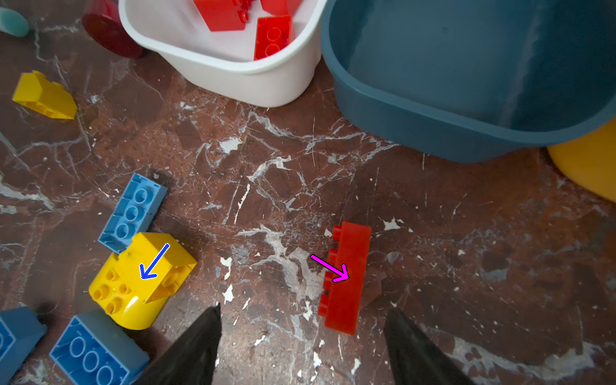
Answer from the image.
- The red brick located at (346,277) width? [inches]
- 1.0 inches
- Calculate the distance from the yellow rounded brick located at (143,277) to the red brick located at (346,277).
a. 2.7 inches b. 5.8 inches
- b
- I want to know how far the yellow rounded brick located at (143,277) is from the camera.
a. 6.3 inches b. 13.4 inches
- a
